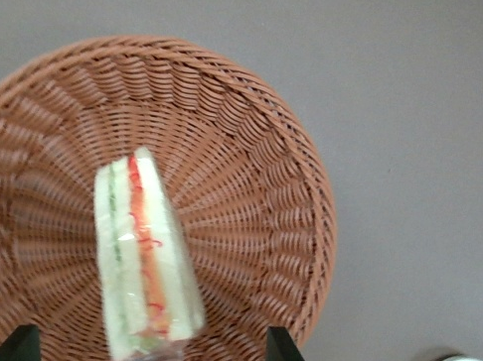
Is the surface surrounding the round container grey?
Yes, the surrounding surface is grey.
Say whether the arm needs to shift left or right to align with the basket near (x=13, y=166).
left
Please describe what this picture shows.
The picture shows a brown woven basket on a grey surface, containing what appears to be a wrapped sandwich with white, red and green layers, with dark gripper tips visible at the bottom edge.
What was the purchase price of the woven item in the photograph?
The purchase price cannot be determined from the photograph.
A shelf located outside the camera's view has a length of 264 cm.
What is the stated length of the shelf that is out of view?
The stated length of the shelf is 264 cm.
